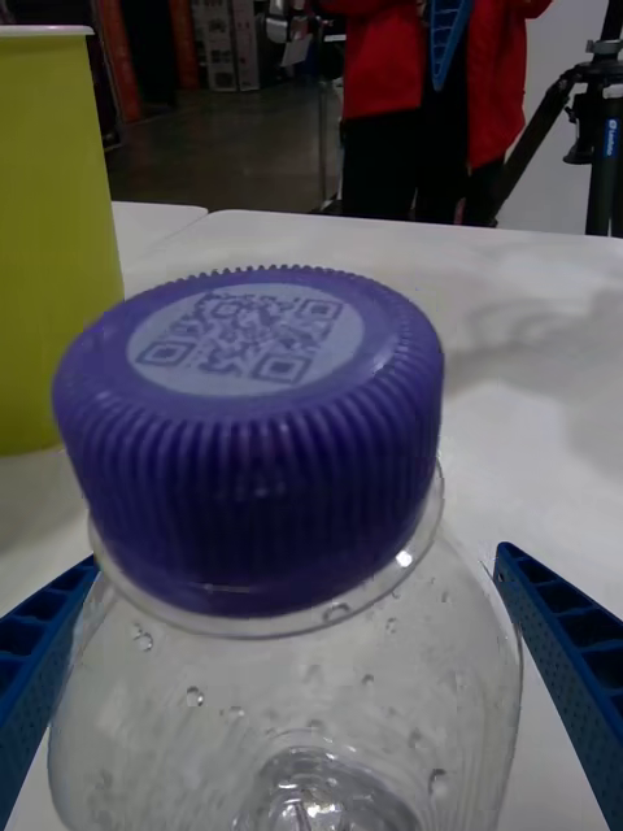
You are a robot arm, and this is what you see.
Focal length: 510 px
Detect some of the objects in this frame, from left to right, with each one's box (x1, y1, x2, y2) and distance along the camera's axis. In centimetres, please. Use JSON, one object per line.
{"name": "yellow-green cup", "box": [0, 26, 123, 456], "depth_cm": 29.5}
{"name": "cardboard box", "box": [192, 0, 238, 91], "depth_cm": 503.2}
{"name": "cardboard box", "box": [231, 0, 261, 91], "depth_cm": 492.5}

